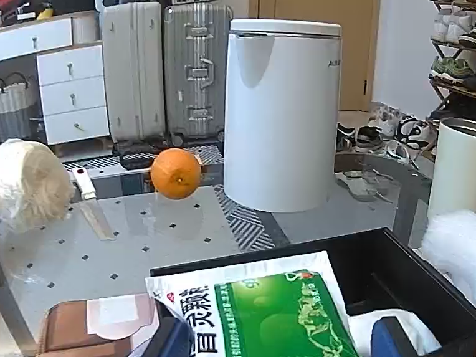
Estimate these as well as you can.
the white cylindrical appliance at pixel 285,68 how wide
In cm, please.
13.3 centimeters
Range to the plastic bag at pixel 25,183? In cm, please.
35.8 centimeters
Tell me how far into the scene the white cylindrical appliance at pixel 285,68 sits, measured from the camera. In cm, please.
37.9 centimeters
